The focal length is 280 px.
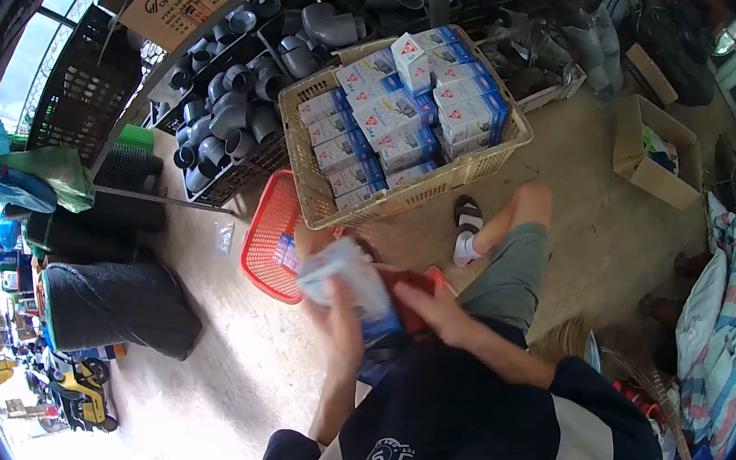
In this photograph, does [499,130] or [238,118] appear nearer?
[499,130]

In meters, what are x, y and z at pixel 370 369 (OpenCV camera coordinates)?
(0.005, 0.262, 0.474)

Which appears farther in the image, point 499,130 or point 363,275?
point 499,130

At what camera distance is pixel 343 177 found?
0.682m

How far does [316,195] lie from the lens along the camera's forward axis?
0.603 metres

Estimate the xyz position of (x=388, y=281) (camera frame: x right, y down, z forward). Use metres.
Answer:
(0.024, 0.060, 0.318)

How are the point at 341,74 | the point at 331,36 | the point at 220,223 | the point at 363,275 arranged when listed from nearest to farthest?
the point at 363,275, the point at 341,74, the point at 331,36, the point at 220,223

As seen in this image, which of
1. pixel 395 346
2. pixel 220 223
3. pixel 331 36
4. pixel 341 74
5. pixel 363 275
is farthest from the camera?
pixel 220 223

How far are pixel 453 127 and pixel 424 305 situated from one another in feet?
1.130

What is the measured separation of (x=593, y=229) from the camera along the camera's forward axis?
84.9 cm

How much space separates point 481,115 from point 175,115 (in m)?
1.267

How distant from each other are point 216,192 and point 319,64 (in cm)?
67.7

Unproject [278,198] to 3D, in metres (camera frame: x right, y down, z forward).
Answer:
(-0.345, -0.119, 1.025)

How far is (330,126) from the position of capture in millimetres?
654

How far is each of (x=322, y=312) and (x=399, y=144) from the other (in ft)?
1.418

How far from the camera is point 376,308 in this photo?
0.300m

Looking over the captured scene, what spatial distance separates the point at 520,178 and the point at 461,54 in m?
0.680

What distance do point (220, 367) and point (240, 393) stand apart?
0.601 ft

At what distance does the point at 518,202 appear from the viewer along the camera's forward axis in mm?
577

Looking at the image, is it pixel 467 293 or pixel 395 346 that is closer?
pixel 395 346

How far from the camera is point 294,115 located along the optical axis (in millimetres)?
620

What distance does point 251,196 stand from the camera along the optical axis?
127.3 centimetres

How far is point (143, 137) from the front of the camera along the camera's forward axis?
1403 mm
